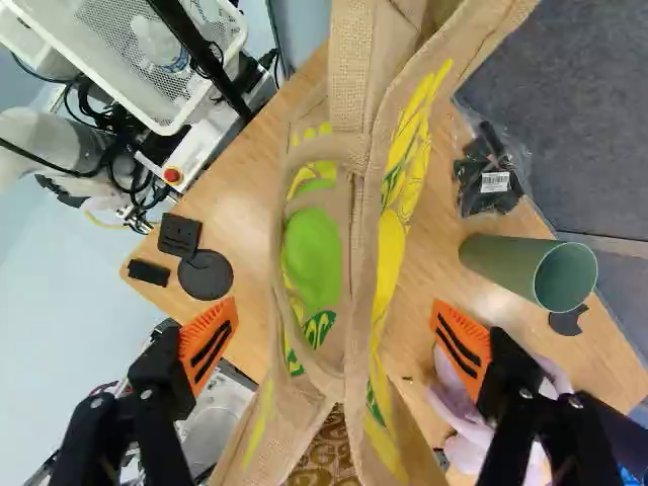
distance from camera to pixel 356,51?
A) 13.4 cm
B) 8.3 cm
A

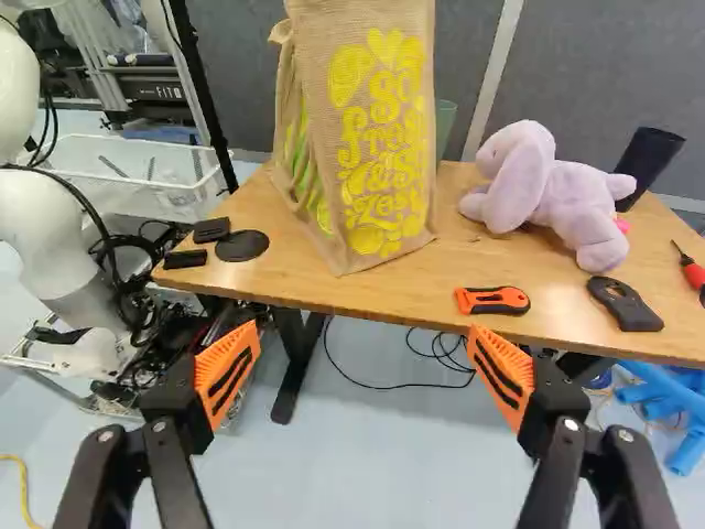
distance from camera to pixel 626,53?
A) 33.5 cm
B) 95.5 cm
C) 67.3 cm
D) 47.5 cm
C

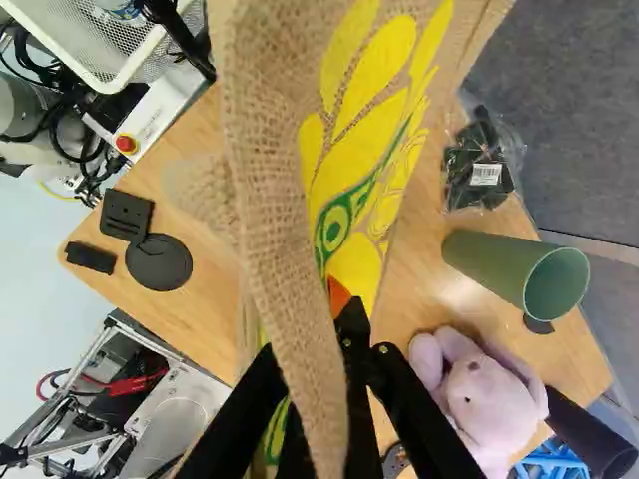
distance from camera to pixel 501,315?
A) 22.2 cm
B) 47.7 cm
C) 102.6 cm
B

